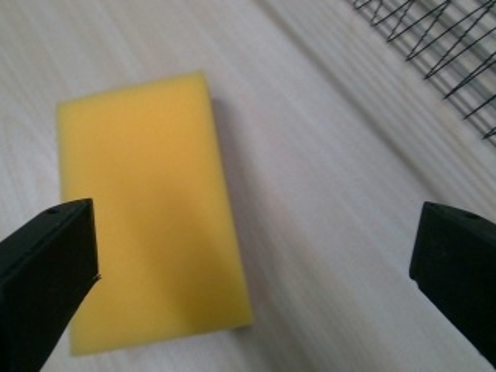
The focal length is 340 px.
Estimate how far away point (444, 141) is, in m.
0.16
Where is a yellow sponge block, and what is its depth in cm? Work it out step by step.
Location: (141, 165)
Edges: (117, 92), (163, 339)
Apparent size = √((163 − 117)² + (339 − 92)²) = 251 px
True size ≈ 10.6 cm
Depth = focal length × true size ÷ apparent size = 340 × 10.6 ÷ 251 = 14.4 cm
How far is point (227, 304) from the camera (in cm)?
12.7
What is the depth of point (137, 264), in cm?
13.4
